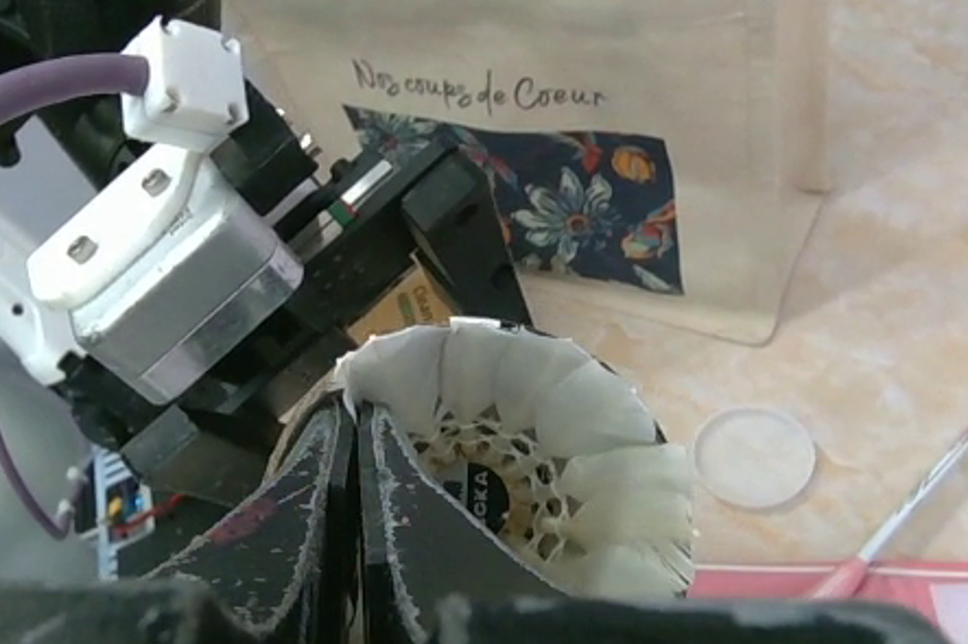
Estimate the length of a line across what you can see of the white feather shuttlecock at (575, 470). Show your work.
Real size ~ 6.9 cm
Opposite edges: (413, 327), (691, 574)
Size in pixels = sqrt((691 - 413)**2 + (574 - 327)**2) = 372 px
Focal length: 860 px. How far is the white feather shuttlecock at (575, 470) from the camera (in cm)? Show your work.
Depth = focal length * real size / size in pixels = 860 * 6.9 / 372 = 16.0 cm
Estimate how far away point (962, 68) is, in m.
0.621
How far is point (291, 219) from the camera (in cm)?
21.8
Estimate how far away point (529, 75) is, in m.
0.470
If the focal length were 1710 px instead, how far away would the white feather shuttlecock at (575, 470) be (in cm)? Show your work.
Depth = focal length * real size / size in pixels = 1710 * 6.9 / 372 = 31.7 cm
